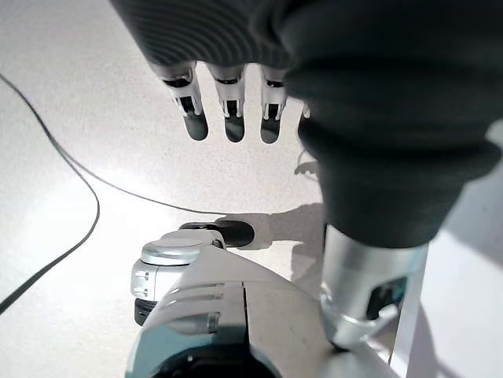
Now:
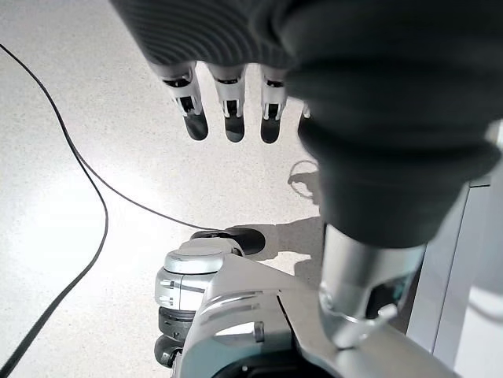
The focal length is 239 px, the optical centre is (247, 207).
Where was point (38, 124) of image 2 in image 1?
[16, 129]
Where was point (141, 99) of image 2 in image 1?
[117, 95]
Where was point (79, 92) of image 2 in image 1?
[54, 93]
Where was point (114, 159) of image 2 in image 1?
[95, 158]
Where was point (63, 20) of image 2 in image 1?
[31, 21]
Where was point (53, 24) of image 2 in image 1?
[21, 25]
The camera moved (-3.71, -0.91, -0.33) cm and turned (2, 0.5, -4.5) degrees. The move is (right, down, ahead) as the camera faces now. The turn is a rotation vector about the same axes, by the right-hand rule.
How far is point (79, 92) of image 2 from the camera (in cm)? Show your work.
Match in image 1: (54, 93)
Lens distortion: small
Without the rotation = (54, 93) rotated by (-2, -0.5, 4.5) degrees = (63, 88)
Disparity in x = 63 - 79 = -16 px
Pixels from centre = 63 - 247 = -184 px
Depth = (focal length * move right - pixels from centre * move ahead) / disparity = (239 * (-3.71) - (-184) * (-0.33)) / (-16) = (-886.69 - 60.72) / (-16) = -947.41 / (-16) = 59.2 cm
